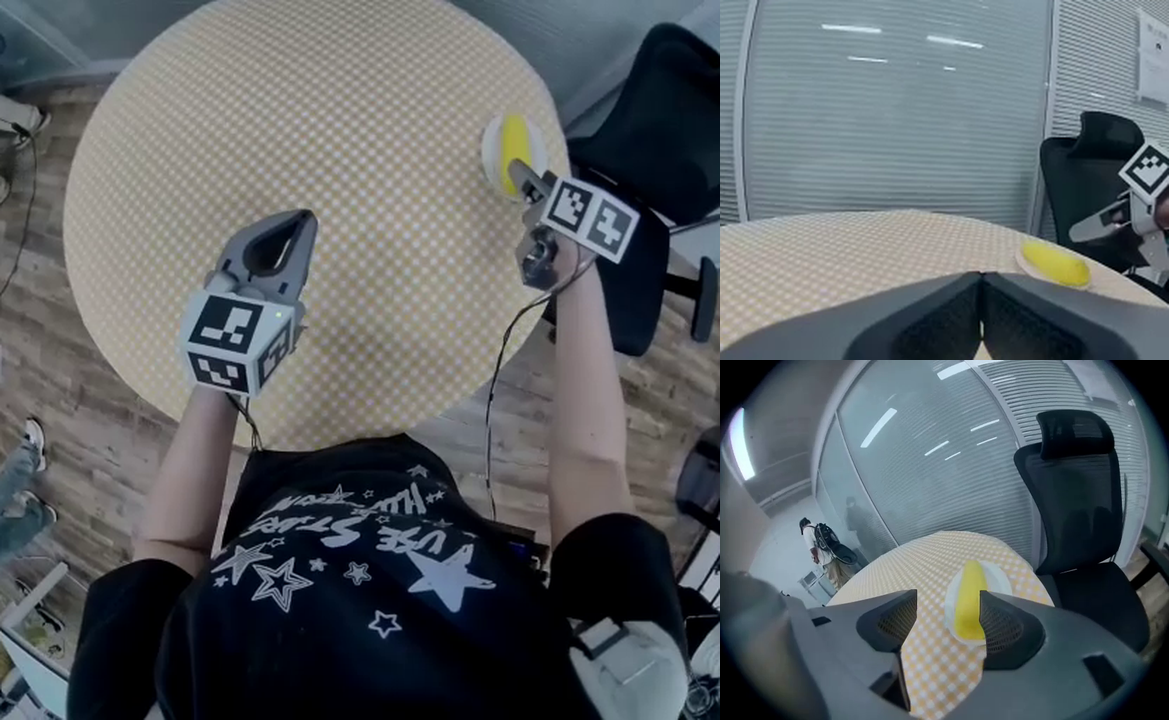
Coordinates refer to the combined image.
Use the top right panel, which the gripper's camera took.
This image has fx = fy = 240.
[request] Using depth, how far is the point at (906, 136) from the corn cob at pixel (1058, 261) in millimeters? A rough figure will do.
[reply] 582 millimetres
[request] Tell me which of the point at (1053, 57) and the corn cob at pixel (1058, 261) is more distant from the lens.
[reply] the point at (1053, 57)
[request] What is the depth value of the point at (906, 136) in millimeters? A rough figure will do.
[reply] 789 millimetres
